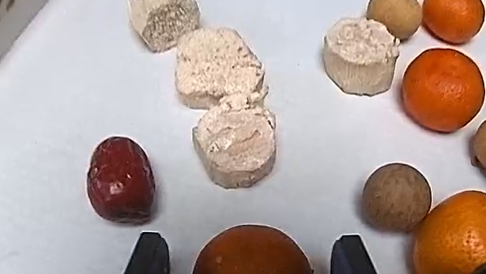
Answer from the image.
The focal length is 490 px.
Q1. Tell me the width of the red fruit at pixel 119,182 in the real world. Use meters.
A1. 0.020

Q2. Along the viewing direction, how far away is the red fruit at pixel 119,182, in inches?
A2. 5.4

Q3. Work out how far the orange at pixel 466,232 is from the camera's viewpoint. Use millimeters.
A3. 128

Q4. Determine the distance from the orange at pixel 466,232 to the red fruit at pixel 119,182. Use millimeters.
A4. 101

